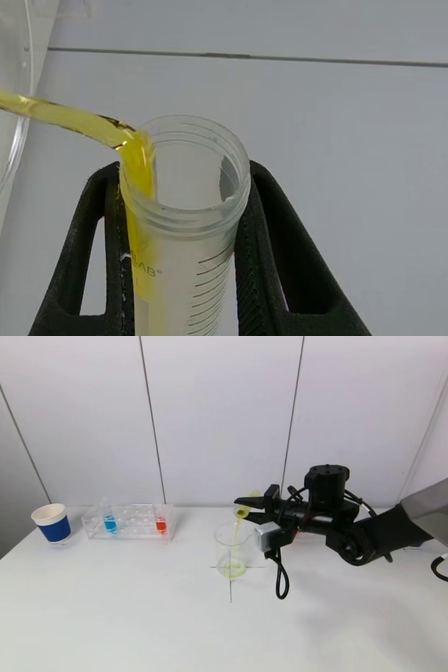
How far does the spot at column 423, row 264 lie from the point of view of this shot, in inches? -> About 14.9 inches.
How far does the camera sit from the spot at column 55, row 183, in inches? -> About 15.0 inches.
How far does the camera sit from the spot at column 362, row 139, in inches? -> About 16.5 inches.
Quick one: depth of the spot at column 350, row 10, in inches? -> About 18.6 inches.
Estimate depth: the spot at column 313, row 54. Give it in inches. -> About 17.8 inches.
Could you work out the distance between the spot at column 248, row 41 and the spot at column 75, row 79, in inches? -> About 6.7 inches.
